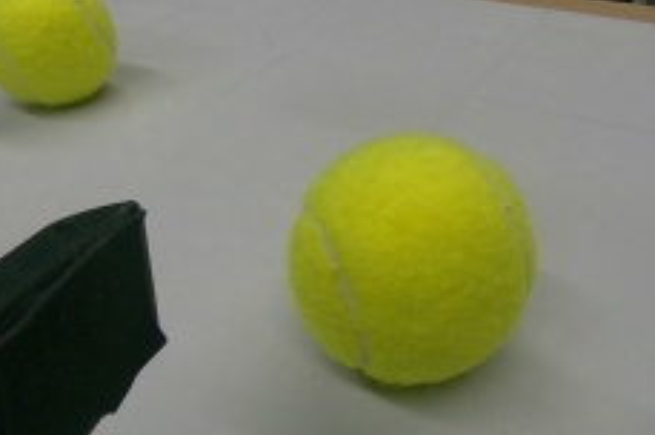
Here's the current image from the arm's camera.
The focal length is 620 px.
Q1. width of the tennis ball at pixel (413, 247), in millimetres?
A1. 60

